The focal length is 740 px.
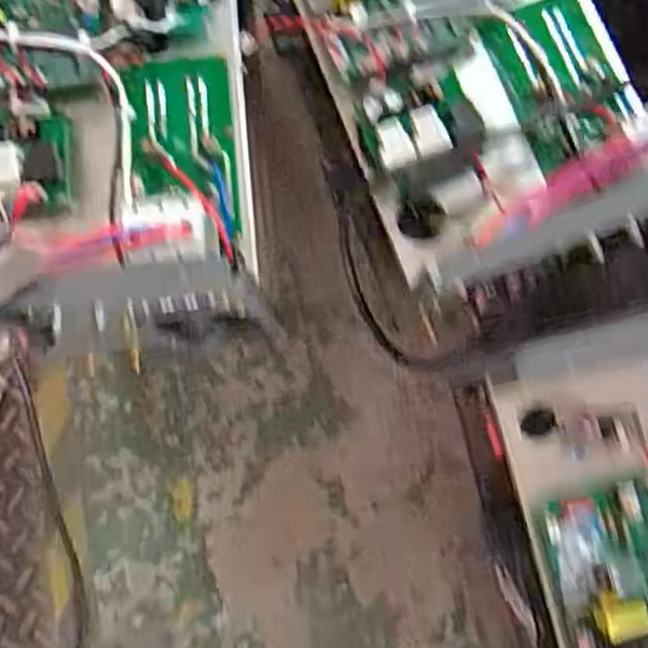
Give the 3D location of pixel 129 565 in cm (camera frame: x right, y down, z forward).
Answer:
(-22.4, 27.4, 90.4)

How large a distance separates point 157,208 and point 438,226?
23.1cm

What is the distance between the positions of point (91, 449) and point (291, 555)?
27.1 cm

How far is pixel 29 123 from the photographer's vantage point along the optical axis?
0.594 metres

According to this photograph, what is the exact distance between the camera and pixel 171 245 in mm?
498

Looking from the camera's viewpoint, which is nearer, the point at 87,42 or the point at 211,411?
the point at 87,42

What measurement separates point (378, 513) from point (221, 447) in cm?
20.1

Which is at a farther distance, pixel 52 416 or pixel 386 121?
pixel 52 416

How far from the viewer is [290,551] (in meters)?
0.902

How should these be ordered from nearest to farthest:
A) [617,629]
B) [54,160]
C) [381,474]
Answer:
[617,629] < [54,160] < [381,474]

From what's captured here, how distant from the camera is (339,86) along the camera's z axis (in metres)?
0.601

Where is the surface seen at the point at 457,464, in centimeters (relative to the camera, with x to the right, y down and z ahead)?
(15.3, 15.6, 86.8)

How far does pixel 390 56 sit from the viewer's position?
605mm

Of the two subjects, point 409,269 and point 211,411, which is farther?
point 211,411

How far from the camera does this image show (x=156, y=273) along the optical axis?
0.506 metres

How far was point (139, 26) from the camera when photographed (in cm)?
60.8

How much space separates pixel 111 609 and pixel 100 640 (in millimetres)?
34

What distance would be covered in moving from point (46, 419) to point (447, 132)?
2.027 feet

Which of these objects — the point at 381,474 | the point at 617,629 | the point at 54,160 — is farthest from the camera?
the point at 381,474

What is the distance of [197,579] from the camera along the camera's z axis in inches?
35.52

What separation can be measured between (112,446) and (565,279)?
0.564 meters

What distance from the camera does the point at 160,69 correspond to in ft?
2.047

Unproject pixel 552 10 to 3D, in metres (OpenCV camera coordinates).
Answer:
(0.204, -0.280, 0.625)
